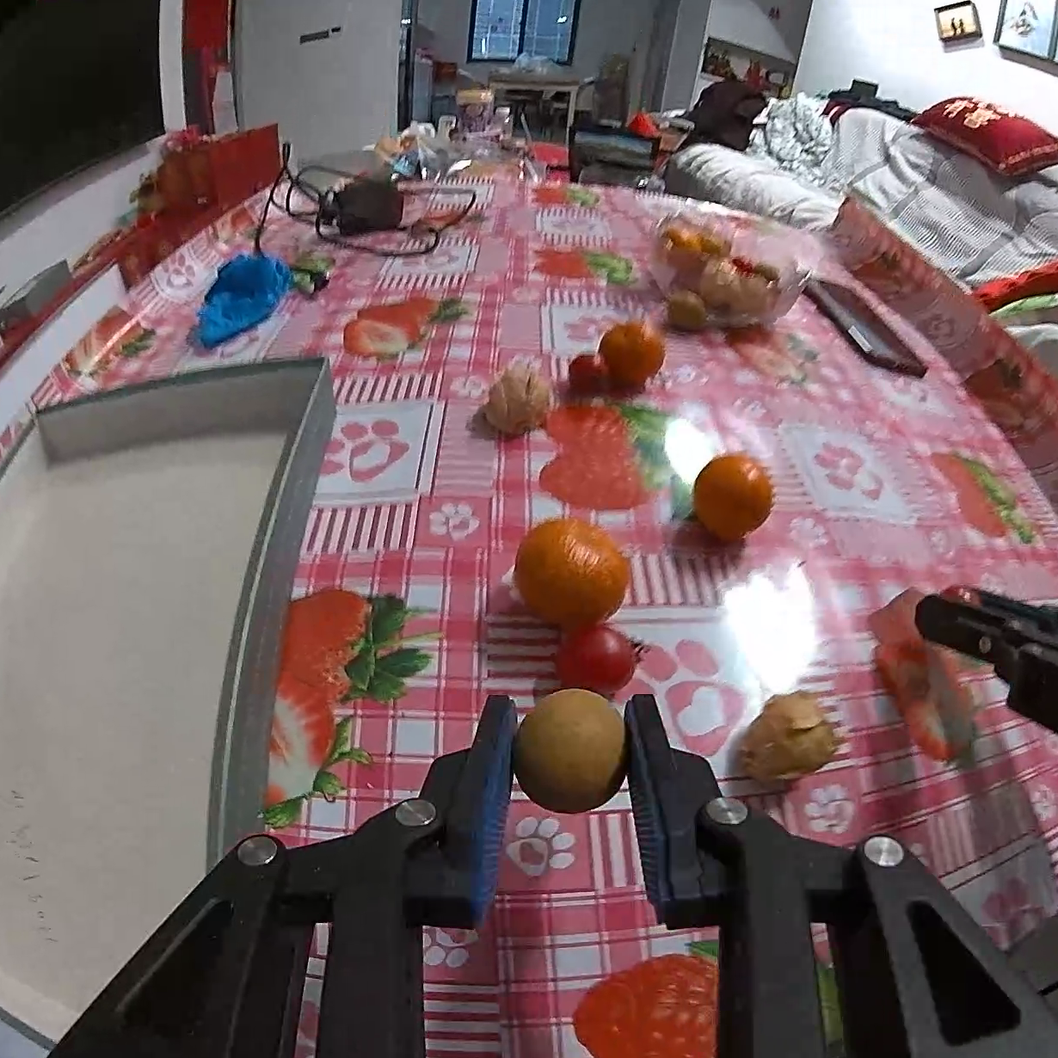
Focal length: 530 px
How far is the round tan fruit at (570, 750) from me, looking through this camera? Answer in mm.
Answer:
102 mm
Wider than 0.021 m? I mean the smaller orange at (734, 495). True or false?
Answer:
true
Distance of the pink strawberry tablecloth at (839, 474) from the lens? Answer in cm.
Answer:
25.4 cm
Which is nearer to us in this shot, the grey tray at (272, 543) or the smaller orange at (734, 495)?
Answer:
the grey tray
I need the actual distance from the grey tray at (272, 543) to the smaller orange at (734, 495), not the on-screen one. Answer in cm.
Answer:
16.8 cm
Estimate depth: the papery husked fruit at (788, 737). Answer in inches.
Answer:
5.6 in
